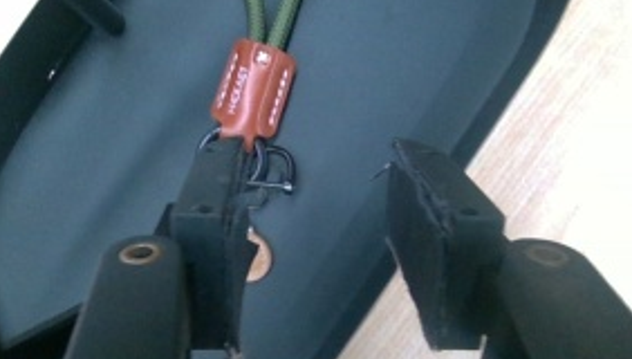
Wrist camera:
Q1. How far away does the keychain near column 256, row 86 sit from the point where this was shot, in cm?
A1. The depth is 18.2cm.

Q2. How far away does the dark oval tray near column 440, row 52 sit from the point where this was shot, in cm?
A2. The depth is 19.5cm.

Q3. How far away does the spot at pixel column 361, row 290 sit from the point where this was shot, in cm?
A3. The depth is 19.0cm.

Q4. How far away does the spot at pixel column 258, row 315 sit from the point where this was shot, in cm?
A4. The depth is 18.8cm.

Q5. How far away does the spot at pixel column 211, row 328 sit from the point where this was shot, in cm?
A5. The depth is 8.3cm.

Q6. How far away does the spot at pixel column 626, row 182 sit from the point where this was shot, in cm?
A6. The depth is 19.2cm.

